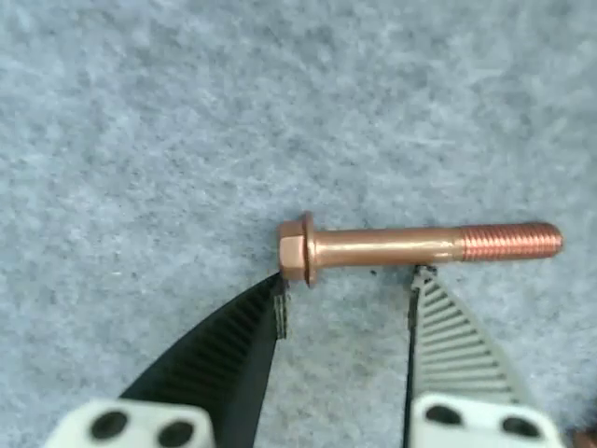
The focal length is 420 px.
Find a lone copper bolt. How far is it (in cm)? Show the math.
Pixel: (421, 245)
Edges: (279, 250), (561, 236)
Size in pixels = √((561 - 279)² + (250 - 236)²) = 282 px
Actual size ≈ 7.5 cm
Distance = focal length · actual size / size in pixels = 420 · 7.5 / 282 = 11.2 cm
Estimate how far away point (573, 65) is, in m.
0.096
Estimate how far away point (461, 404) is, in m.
0.076
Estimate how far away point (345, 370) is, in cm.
14.2
